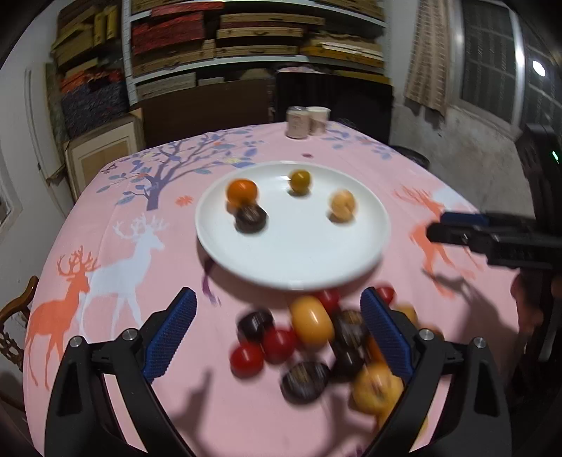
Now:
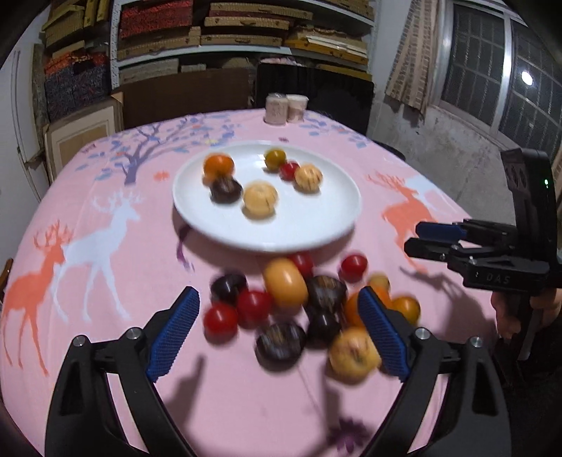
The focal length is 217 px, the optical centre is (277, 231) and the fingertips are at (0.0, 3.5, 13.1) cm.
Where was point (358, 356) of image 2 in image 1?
[380, 393]
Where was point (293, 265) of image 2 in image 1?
[320, 303]
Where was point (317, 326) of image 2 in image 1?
[342, 364]
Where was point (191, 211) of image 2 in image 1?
[216, 242]
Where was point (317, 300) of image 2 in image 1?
[343, 336]
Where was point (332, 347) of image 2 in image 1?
[355, 383]
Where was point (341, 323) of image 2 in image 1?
[365, 358]
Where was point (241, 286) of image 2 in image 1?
[267, 324]
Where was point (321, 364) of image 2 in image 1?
[344, 402]
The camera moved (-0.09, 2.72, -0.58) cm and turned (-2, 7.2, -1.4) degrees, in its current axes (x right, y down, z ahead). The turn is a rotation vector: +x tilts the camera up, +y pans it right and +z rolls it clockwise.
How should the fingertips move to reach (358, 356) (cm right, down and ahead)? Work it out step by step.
Match in image 1: (380, 393)
Lens distortion: too large to triangulate
Depth ~ 13.1 cm
Right of the camera ~ 5.9 cm
Down from the camera ~ 9.1 cm
Offset = (right, down, depth) - fingertips = (5.9, 9.1, 13.1) - (0.0, 3.5, 13.1) = (5.9, 5.6, 0.0) cm
Between the fingers? no
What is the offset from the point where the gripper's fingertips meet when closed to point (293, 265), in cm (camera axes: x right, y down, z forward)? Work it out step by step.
Match in image 1: (320, 303)
Lens distortion: too large to triangulate
Depth ~ 18.6 cm
Right of the camera = (x - centre x) * depth / focal length = (293 - 277) * 18.6 / 217 = 1.4 cm
Down from the camera = (y - centre y) * depth / focal length = (265 - 231) * 18.6 / 217 = 2.9 cm
Offset = (right, down, depth) - fingertips = (1.4, 2.9, 18.6) - (0.0, 3.5, 13.1) = (1.4, -0.6, 5.5) cm
Between the fingers? no
